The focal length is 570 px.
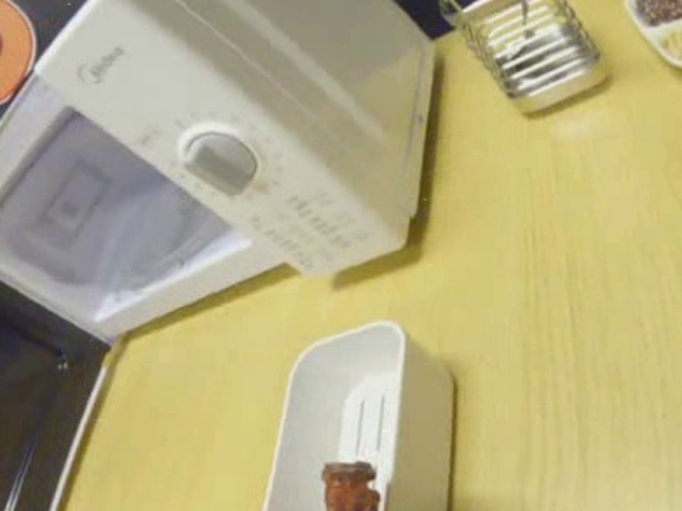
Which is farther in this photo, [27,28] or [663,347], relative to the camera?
[27,28]

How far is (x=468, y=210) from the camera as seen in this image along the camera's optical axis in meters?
0.35

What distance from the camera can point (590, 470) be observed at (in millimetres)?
191

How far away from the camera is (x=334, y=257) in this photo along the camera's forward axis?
1.139 ft

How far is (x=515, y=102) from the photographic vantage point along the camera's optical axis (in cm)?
36.4

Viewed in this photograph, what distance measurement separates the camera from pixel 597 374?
0.22 metres

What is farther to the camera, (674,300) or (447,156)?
(447,156)

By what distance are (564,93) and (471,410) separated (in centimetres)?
24.7

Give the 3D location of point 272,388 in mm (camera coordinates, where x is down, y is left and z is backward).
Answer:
(100, 46, -360)

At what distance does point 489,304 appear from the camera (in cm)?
28.7

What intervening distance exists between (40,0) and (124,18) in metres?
0.60

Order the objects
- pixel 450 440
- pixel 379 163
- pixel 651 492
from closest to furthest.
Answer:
1. pixel 651 492
2. pixel 450 440
3. pixel 379 163

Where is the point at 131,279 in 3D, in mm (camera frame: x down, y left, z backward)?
(24, 216, -547)

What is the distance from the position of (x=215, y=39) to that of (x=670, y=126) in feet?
0.84

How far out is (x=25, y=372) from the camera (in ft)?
1.63

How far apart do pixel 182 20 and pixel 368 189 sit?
14.9cm

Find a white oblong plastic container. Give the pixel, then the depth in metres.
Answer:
(365, 412), 0.273 metres

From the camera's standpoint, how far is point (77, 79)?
0.25 meters
